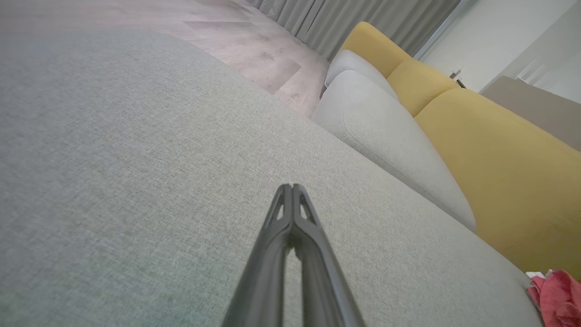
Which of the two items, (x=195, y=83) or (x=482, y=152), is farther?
(x=482, y=152)

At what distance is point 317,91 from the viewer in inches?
74.68

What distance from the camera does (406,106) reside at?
166.9 cm

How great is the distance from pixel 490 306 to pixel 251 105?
399 millimetres

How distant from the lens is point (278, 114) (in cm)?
32.7

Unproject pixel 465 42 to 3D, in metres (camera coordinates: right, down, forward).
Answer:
(1.692, -1.262, 2.060)

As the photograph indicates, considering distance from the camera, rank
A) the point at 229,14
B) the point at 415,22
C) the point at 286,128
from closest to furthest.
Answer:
the point at 286,128
the point at 229,14
the point at 415,22

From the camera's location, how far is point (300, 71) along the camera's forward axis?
2.012m

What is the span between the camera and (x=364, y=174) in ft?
1.091

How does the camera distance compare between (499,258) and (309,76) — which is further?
(309,76)

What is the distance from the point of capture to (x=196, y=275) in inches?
4.99

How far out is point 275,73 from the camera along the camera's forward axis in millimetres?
1619

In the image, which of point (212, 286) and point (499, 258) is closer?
point (212, 286)

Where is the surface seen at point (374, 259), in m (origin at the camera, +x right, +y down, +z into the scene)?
(0.080, 0.082, 0.210)

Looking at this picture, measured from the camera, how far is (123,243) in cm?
11.8

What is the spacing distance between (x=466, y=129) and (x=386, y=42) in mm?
1828

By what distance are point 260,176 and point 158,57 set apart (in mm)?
208

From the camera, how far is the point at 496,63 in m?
1.535

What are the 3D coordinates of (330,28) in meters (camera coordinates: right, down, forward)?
(0.559, -2.030, 3.075)

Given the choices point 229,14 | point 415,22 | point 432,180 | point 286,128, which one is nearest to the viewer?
point 286,128

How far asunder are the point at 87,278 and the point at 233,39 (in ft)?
6.179

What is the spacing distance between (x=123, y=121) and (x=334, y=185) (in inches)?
8.28

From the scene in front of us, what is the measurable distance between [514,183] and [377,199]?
0.748 meters
